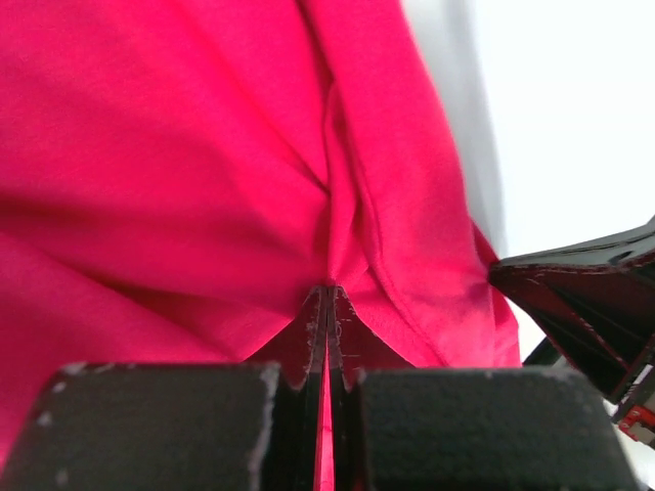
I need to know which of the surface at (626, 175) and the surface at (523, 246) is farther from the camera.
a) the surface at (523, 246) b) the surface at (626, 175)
b
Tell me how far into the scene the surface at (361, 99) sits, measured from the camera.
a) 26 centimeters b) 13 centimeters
b
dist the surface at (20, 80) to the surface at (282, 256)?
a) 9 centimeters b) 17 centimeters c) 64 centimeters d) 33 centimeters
a
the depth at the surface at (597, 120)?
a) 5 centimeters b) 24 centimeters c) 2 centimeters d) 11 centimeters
b
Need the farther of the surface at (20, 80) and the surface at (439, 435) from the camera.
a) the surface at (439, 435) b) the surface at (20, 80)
b
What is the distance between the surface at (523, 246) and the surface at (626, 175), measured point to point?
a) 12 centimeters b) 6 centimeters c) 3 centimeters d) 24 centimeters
a
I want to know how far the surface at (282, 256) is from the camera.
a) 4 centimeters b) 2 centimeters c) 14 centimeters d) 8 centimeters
c
